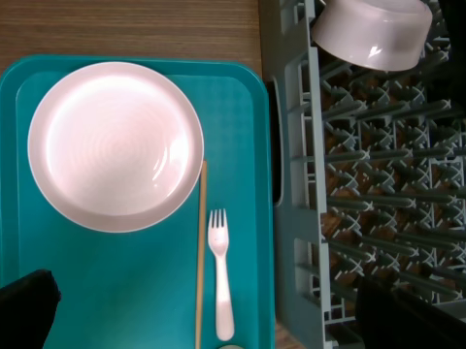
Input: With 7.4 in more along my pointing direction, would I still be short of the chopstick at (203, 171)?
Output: yes
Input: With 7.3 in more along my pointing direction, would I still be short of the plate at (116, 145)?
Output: yes
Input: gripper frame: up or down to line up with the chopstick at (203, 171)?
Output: down
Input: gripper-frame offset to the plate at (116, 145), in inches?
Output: 4.1 in left, 2.2 in down, 10.5 in forward
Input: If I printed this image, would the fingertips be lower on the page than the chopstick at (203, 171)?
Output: yes
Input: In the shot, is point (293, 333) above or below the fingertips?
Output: below
